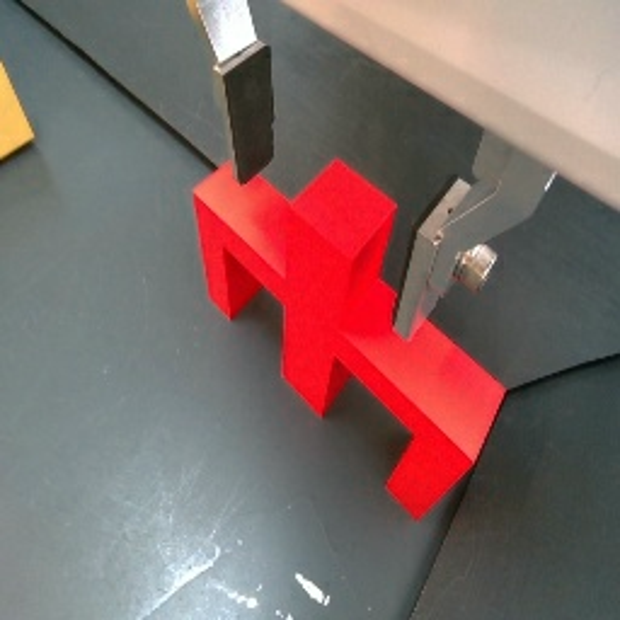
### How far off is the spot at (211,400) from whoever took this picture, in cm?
Somewhere near 21.2cm.

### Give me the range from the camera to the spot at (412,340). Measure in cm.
About 15.8cm from the camera.

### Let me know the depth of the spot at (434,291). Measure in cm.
About 12.7cm from the camera.

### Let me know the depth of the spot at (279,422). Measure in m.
Its depth is about 0.209m.

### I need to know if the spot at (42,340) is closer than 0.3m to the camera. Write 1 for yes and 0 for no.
1

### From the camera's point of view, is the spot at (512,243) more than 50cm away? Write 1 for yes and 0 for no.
0

